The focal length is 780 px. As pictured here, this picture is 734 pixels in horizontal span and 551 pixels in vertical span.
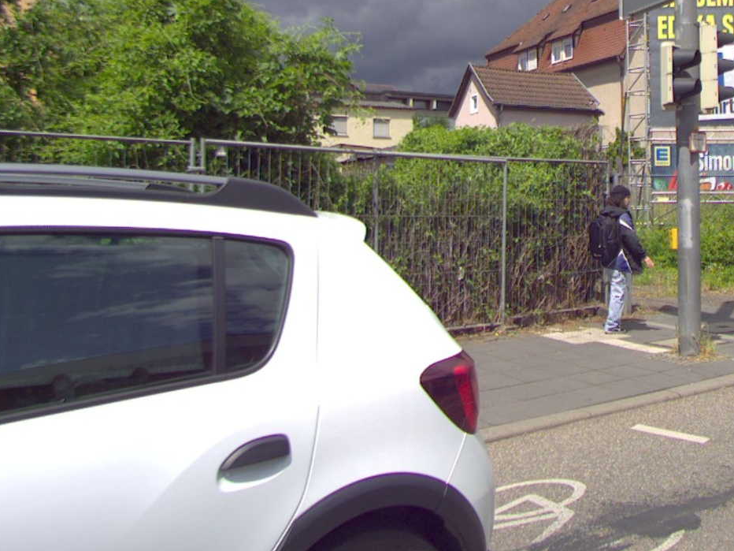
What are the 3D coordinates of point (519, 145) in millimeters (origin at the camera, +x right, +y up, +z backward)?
(2041, 1659, -10164)

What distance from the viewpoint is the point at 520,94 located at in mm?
28283

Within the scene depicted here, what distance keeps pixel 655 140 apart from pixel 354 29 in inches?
1224

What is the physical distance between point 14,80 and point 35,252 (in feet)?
24.4

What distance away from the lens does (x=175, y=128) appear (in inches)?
305

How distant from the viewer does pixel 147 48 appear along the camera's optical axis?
7.61 metres

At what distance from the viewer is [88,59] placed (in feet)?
29.6

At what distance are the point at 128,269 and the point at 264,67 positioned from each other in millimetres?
6258

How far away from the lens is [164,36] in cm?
766

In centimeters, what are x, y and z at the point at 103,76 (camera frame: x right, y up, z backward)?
(-277, 207, -876)

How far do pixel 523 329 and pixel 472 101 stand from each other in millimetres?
21999

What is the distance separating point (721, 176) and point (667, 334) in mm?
9273

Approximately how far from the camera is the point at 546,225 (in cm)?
950

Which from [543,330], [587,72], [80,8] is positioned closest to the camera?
[543,330]

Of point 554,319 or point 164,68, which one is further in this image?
point 554,319

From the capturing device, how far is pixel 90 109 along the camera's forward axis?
8.77 metres

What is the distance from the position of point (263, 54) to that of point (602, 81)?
3119cm

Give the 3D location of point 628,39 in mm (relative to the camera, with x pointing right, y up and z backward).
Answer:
(5847, 5042, -16495)

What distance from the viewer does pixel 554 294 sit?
9.54m

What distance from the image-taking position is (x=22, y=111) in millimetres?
9119

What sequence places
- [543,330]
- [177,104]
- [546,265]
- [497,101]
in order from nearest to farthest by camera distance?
[177,104], [543,330], [546,265], [497,101]

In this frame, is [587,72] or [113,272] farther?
[587,72]

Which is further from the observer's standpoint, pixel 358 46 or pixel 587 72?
pixel 587 72
